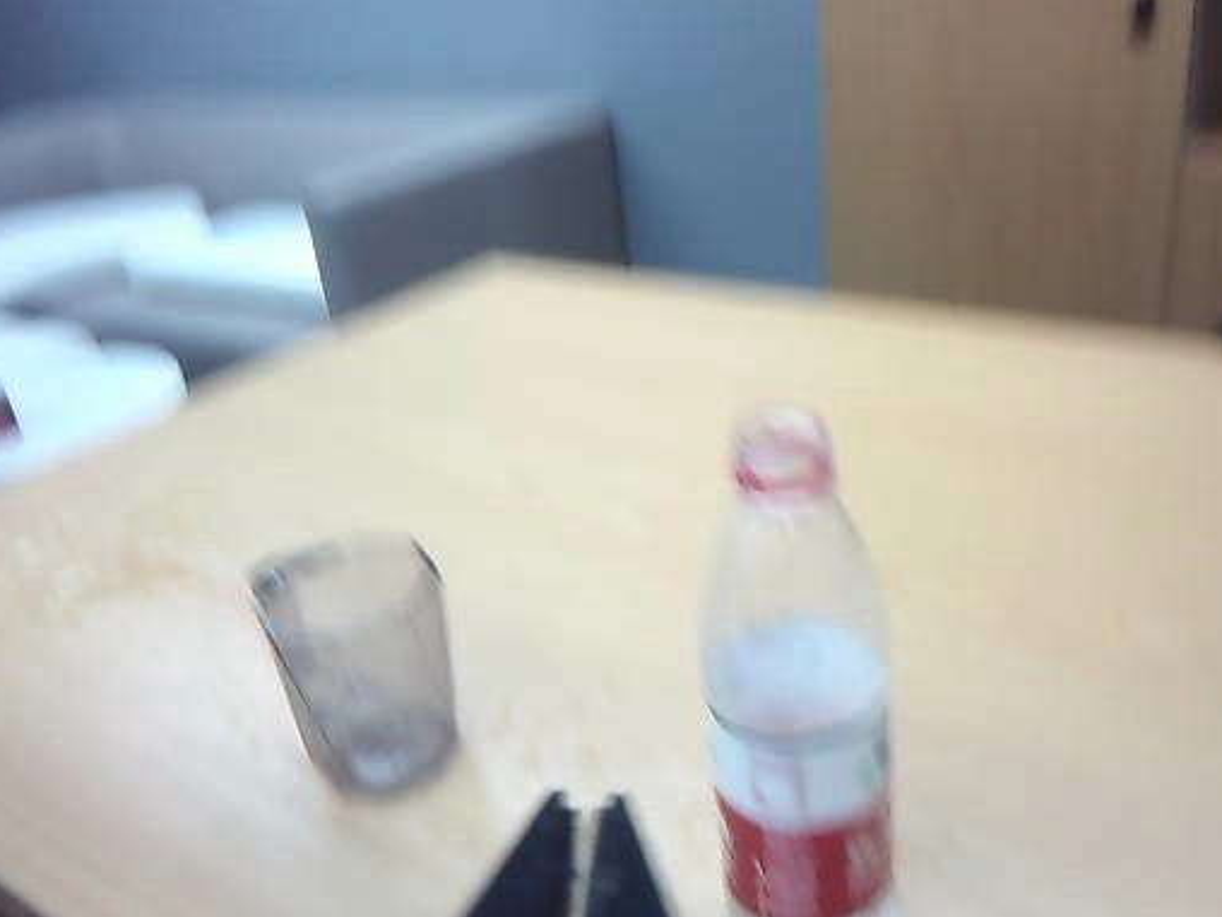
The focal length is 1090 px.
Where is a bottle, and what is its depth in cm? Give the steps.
Pixel: (792, 643)
Edge pixels: (709, 699), (887, 694)
Size in pixels = sqrt((887 - 709)**2 + (699 - 694)**2) = 178 px
True size ~ 5.9 cm
Depth = focal length * true size / size in pixels = 1090 * 5.9 / 178 = 36.1 cm
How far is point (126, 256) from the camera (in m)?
2.638
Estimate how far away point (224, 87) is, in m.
2.933
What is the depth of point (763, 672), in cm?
35.1
